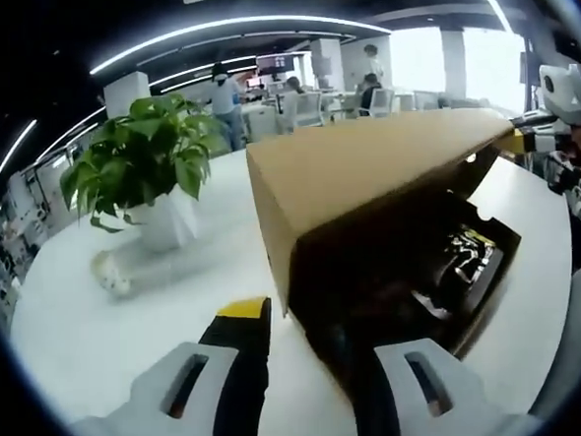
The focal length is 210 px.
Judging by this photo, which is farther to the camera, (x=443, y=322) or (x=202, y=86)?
(x=202, y=86)

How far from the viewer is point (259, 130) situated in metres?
2.933

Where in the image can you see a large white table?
(106, 342)

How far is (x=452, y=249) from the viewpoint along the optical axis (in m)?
0.206

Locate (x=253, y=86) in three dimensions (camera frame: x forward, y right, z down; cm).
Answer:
(543.8, -119.1, -401.5)

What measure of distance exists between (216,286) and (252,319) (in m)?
0.254

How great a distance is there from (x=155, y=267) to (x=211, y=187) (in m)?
0.331

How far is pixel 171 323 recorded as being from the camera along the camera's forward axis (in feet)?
0.839

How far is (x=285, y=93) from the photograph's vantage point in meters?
2.692

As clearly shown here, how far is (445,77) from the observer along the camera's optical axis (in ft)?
9.859

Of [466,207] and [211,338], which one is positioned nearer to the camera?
[211,338]

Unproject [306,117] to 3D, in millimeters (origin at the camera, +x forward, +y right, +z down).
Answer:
(2745, 221, -1432)

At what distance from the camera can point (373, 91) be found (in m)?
2.499

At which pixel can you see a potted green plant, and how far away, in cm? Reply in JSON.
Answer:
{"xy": [141, 174], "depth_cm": 27.7}

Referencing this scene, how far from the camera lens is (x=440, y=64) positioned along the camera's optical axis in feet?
9.617

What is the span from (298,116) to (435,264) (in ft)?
9.501

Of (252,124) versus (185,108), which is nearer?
(185,108)

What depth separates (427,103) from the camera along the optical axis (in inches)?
106.80

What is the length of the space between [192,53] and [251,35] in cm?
162.2
